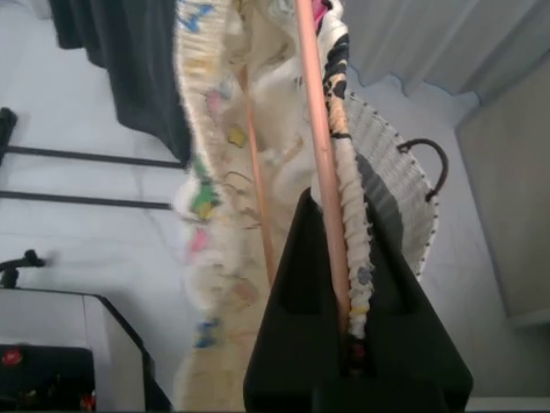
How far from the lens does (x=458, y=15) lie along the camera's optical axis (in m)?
1.192

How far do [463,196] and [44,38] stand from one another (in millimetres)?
1581

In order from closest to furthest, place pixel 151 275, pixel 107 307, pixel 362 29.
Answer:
pixel 107 307
pixel 151 275
pixel 362 29

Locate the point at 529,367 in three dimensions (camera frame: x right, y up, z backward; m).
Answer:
(0.863, -0.545, -1.195)

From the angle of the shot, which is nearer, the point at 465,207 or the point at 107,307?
the point at 107,307

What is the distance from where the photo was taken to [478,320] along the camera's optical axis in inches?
47.90

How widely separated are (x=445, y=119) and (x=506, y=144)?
0.298m

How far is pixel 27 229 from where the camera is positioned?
1051mm

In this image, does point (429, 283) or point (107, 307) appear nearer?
point (107, 307)

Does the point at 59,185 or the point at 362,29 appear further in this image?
the point at 362,29

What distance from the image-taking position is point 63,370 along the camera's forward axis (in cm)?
71.5

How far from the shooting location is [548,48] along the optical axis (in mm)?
1329

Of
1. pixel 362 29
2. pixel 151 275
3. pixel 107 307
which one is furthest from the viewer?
pixel 362 29

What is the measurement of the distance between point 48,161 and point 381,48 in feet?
3.839

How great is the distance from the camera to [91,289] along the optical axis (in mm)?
1020

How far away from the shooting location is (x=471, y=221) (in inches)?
52.92

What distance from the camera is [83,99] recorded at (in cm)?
124.3

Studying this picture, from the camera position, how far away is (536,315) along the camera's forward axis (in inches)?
44.34

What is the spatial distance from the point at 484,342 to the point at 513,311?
147 millimetres

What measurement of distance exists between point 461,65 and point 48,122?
148.7 centimetres

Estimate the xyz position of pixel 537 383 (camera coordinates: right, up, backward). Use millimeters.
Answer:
(883, -595, -1181)

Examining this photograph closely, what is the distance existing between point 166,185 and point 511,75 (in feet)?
4.649

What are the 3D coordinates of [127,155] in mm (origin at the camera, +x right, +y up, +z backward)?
(-454, 158, -1193)
